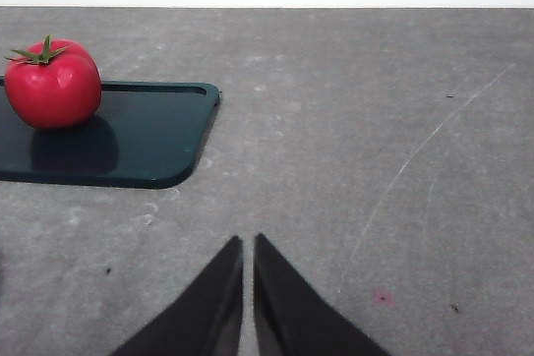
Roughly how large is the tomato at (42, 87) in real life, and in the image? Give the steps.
Physical size ≈ 7.4 cm
Edge pixels: (10, 101), (95, 66)
Size in the image = √((95 − 10)² + (101 − 66)²) = 92 px
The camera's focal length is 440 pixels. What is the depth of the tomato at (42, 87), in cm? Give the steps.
Distance from the camera = focal length × physical size ÷ size in the image = 440 × 7.4 ÷ 92 = 35.4 cm
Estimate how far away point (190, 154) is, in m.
0.355
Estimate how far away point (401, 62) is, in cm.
50.7
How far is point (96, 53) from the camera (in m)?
0.558
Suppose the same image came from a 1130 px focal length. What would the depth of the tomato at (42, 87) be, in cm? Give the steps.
Distance from the camera = focal length × physical size ÷ size in the image = 1130 × 7.4 ÷ 92 = 90.9 cm
